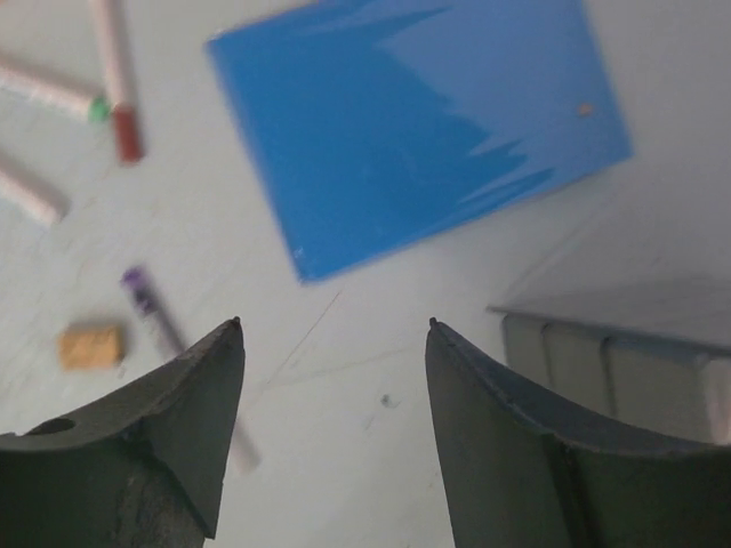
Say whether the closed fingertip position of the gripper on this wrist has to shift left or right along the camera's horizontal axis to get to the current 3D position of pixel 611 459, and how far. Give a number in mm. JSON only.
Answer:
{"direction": "right", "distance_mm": 35}

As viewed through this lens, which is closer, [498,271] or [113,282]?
[113,282]

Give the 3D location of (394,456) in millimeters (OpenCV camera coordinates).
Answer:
(18, 117, 317)

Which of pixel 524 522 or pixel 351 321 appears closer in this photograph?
pixel 524 522

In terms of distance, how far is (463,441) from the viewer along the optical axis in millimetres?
106

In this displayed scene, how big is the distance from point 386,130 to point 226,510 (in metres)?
0.255

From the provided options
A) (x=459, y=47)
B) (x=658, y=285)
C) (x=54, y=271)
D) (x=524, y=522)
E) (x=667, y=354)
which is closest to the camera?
(x=524, y=522)

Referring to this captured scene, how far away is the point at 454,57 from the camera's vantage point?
311mm

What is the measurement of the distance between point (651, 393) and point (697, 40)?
0.930 ft

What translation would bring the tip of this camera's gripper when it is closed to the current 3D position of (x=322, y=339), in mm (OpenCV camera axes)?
(-17, 24, 158)

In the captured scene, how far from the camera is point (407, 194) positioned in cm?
31.0

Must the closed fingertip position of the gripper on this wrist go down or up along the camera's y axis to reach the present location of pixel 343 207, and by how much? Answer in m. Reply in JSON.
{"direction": "up", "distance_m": 0.058}

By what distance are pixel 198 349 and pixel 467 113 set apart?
0.254 meters

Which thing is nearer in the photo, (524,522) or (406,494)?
(524,522)

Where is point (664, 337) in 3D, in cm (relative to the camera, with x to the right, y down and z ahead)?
(11.3, 2.4, 19.2)

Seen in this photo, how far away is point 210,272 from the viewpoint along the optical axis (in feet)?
0.961

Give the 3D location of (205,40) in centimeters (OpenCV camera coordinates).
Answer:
(-9.7, -14.0, 28.9)

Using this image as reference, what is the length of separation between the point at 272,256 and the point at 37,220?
0.137 metres

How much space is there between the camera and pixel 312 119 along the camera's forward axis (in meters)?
0.299

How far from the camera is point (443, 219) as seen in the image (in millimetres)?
315

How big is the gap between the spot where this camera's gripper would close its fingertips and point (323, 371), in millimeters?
165

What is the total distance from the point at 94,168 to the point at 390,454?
0.827 feet

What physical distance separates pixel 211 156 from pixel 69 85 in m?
0.090

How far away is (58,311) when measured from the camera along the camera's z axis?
10.90 inches

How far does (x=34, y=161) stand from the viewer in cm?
27.2

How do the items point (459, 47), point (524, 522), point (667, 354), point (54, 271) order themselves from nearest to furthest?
1. point (524, 522)
2. point (667, 354)
3. point (54, 271)
4. point (459, 47)

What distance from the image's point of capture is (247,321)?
0.298m
